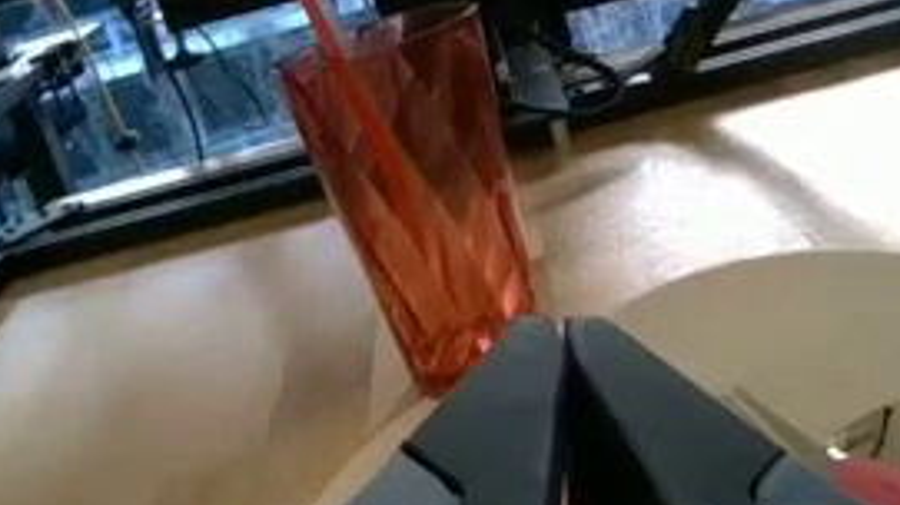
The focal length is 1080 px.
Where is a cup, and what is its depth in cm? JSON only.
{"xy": [416, 201], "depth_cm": 44.0}
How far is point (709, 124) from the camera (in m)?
0.707
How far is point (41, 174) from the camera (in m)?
2.269
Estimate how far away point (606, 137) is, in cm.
73.8
